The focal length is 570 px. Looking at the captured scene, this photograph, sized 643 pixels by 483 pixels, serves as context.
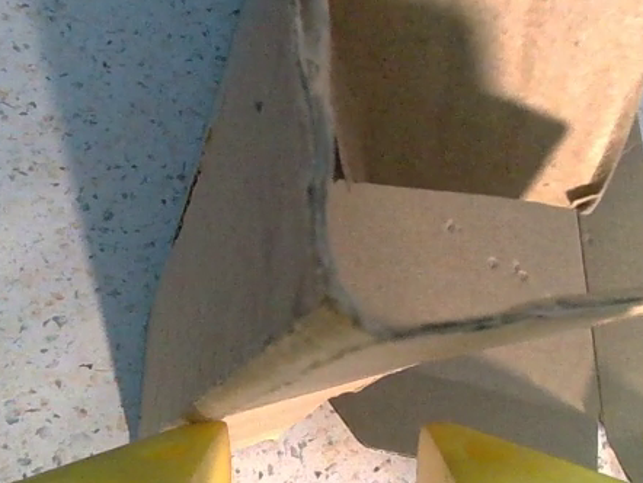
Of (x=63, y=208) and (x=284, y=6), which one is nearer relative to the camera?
(x=284, y=6)

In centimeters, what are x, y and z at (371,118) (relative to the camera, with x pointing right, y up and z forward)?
(0.6, 1.5, 7.0)

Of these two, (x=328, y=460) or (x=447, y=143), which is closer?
(x=447, y=143)

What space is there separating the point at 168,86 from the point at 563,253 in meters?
0.184

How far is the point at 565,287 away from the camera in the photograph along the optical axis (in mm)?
249

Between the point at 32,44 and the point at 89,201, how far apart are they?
63 mm

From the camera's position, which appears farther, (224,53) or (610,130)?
(224,53)

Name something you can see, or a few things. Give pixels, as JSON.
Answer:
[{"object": "box", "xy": [432, 249]}]

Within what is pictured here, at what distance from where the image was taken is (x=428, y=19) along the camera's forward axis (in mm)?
61

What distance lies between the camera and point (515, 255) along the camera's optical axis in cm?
24.2

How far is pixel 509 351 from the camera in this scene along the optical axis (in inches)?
8.61

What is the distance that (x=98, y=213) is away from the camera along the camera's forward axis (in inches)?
6.96

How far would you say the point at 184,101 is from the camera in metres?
0.208

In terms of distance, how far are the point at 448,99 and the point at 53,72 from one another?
168 millimetres

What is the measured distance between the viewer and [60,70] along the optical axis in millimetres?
192

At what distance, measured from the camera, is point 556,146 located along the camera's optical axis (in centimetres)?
6.7

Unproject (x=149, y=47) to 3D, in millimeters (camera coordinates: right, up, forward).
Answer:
(-65, 73, 212)
